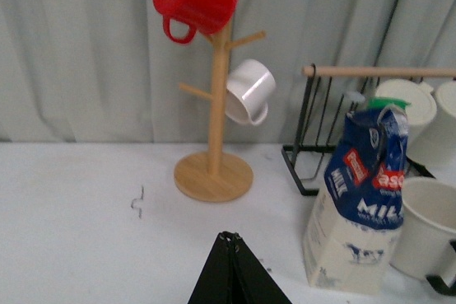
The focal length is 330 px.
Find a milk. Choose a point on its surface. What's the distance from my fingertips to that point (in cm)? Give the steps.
Where the fingertips would meet: pixel (221, 236), depth ~ 10.2 cm
Milk: pixel (357, 203), depth ~ 28.2 cm
Ahead = object depth - fingertip depth = 28.2 - 10.2 = 18.0 cm
Right of the fingertips ~ 13.4 cm
Down from the fingertips ~ 1.0 cm
Total distance = sqrt(ahead**2 + right**2 + down**2) = sqrt(18.0**2 + 13.4**2 + 1.0**2) = 22.5 cm
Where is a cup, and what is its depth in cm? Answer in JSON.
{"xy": [430, 227], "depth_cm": 33.4}
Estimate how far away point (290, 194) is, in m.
0.502
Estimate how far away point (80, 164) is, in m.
0.557
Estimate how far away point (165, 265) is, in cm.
39.1
